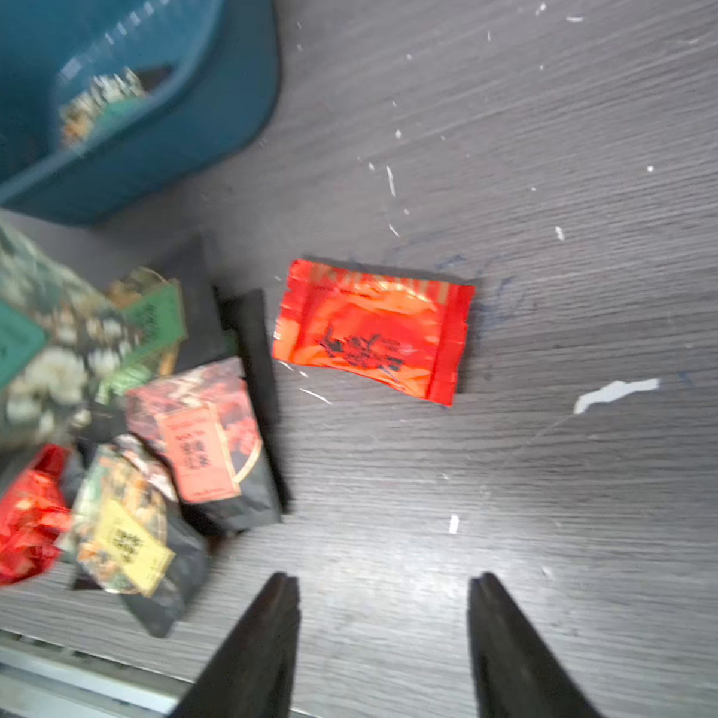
Could you tell me the side and height adjustment to line the gripper up with the red tea bag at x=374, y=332? (Unit: cm)
1.2 centimeters left, 1.0 centimeters up
How far should the end effector advance along its axis to be level with the red tea bag? (Unit: cm)
Approximately 12.1 centimeters
